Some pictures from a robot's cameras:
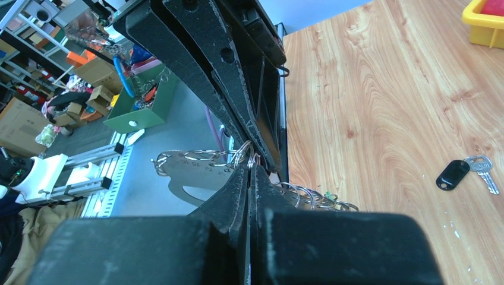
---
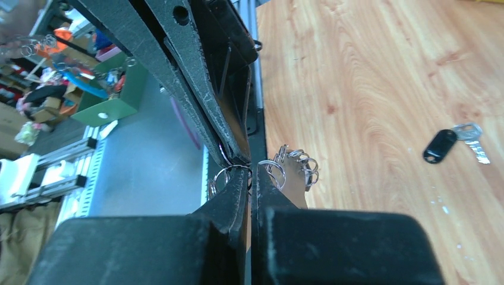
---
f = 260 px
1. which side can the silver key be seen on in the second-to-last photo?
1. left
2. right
2. right
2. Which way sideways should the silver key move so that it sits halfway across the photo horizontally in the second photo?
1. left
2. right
1. left
